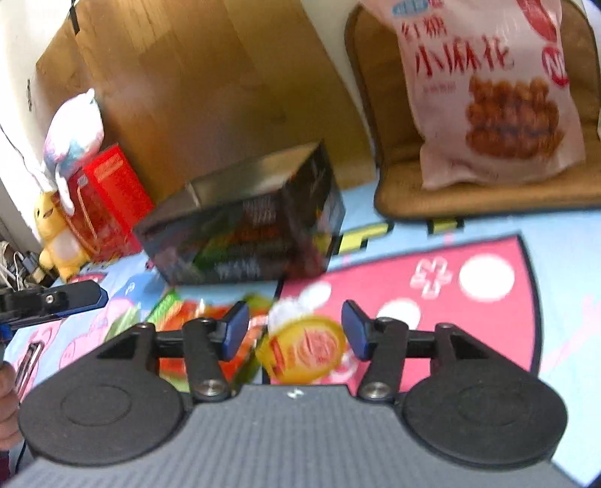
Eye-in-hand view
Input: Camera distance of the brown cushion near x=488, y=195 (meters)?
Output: Looks like 0.203 m.
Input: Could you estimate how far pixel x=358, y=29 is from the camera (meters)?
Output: 0.252 m from the camera.
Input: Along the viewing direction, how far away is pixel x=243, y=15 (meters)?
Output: The camera is 0.253 m from pixel x=243, y=15.
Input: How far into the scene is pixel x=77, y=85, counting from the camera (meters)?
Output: I'd say 0.387 m.
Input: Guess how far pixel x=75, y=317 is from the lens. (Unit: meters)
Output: 0.357 m, roughly.
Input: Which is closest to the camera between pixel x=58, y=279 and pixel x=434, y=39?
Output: Pretty sure it's pixel x=434, y=39.
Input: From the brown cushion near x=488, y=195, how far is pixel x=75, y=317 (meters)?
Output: Approximately 0.591 m.
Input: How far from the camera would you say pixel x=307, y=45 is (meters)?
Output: Approximately 0.267 m.
